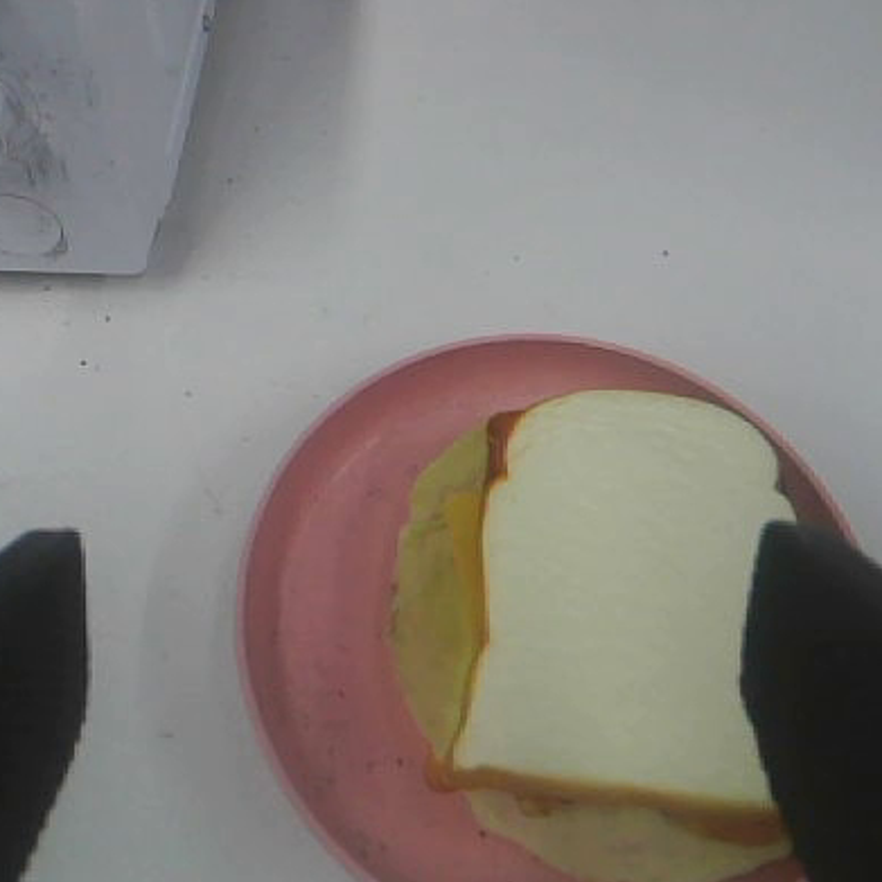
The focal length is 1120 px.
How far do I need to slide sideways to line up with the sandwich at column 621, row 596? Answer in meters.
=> 0.068 meters to the right to line up with the sandwich at column 621, row 596.
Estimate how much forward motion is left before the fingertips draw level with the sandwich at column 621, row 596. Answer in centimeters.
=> Estimated 19.3 centimeters.
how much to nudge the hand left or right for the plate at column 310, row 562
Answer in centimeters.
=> I'd say 3.3 centimeters to the left.
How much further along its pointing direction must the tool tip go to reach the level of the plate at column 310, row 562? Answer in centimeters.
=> 24.3 centimeters ahead.
